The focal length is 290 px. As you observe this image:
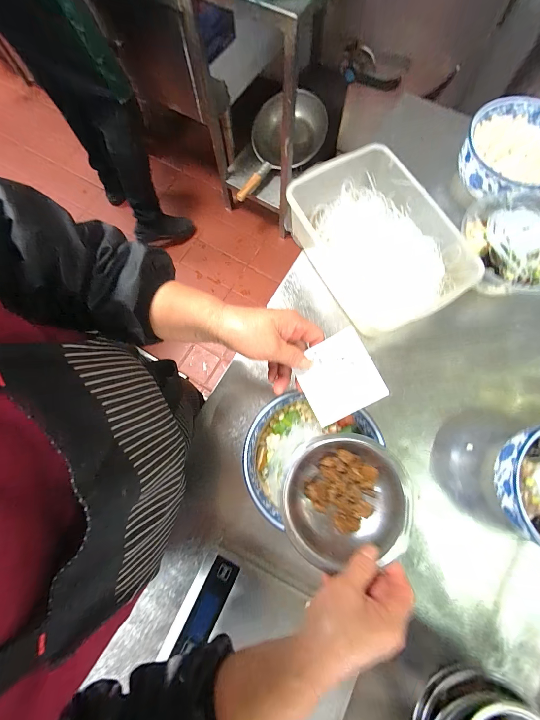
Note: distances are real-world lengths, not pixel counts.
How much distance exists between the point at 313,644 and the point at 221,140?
1524 mm

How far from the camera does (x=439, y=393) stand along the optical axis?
0.45 meters

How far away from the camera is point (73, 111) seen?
103.8 cm

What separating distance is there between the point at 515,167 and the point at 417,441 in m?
0.48

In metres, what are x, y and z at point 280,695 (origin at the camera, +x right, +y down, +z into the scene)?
(0.008, 0.249, 0.213)

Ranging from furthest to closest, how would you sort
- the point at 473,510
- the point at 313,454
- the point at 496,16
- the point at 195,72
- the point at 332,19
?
the point at 332,19
the point at 195,72
the point at 496,16
the point at 473,510
the point at 313,454

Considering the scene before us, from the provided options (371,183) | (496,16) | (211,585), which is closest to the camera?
(211,585)

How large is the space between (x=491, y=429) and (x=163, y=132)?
1.92 m

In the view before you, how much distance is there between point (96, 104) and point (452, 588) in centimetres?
153.7

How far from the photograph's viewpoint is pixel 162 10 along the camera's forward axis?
0.81 metres

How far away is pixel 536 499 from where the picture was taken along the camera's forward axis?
350mm

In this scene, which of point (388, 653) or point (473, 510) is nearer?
point (388, 653)

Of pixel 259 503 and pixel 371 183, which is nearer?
pixel 259 503

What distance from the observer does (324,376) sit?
0.31m

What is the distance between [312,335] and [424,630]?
44.7 centimetres

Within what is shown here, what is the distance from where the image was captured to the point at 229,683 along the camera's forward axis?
0.23 meters

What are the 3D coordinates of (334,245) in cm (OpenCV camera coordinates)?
(11.3, -20.1, 50.2)

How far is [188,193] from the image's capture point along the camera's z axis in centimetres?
142.7

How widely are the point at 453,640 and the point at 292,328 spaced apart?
17.66 inches

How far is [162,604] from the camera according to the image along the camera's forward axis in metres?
0.38

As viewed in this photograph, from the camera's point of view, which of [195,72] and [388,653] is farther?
[195,72]

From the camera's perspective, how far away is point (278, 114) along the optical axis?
3.864ft

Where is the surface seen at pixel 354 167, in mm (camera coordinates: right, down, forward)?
(144, -327, 486)
